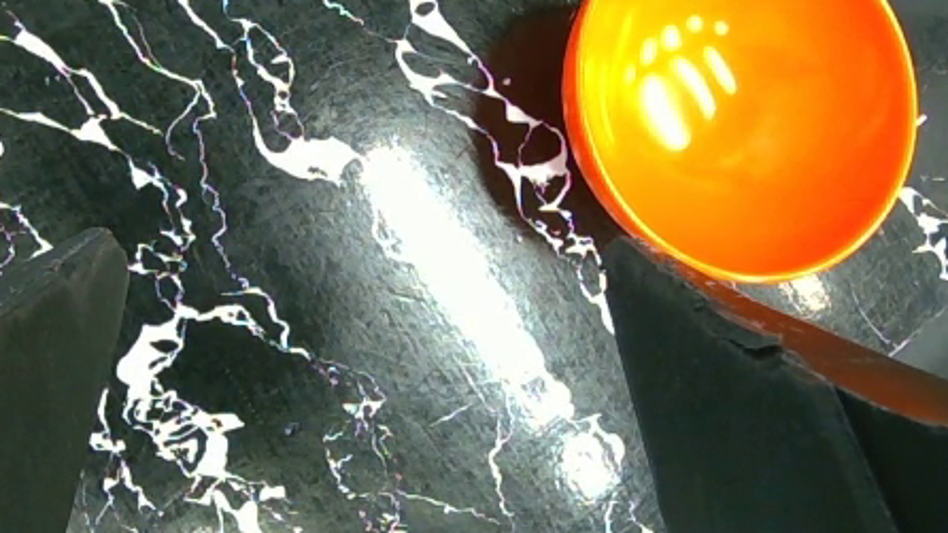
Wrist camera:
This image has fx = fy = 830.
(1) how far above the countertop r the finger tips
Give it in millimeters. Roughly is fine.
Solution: about 120 millimetres
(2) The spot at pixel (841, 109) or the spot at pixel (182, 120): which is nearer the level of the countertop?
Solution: the spot at pixel (182, 120)
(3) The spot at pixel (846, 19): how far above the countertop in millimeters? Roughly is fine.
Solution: about 48 millimetres
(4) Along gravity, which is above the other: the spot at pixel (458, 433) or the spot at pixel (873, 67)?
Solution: the spot at pixel (873, 67)
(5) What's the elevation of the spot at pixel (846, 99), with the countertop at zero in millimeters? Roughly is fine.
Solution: about 43 millimetres
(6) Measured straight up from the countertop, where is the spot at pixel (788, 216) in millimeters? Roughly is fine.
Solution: about 41 millimetres
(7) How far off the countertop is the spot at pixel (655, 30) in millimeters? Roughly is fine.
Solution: about 28 millimetres
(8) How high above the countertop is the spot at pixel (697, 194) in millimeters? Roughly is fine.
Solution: about 30 millimetres
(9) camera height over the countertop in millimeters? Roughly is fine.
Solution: about 267 millimetres
